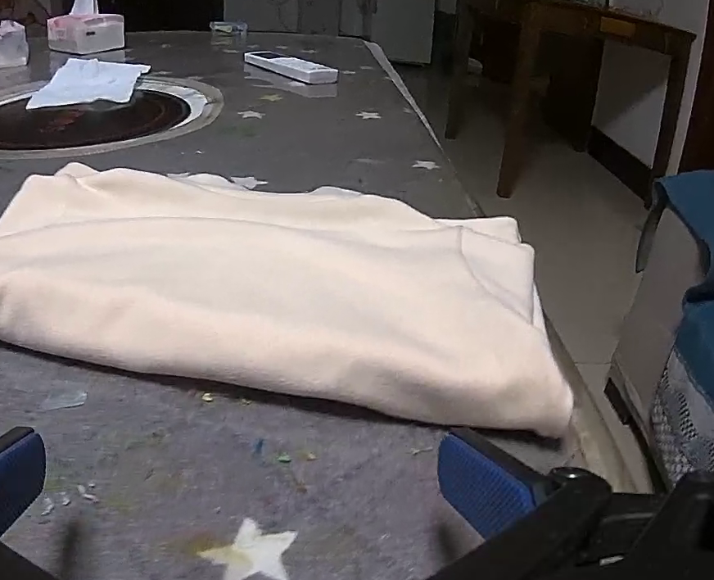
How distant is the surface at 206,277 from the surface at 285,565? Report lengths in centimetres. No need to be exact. ~13 cm
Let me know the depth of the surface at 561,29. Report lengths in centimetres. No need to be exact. ~197 cm
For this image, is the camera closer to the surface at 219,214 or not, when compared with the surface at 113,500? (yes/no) No
